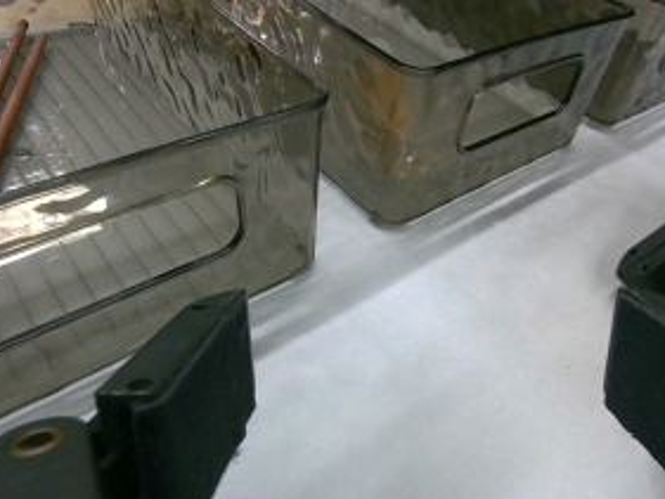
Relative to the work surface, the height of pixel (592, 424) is zero centimetres.
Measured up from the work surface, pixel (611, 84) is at three centimetres.
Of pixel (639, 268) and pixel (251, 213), pixel (639, 268) is lower.
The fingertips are seven centimetres off the work surface.
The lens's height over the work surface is sixteen centimetres.
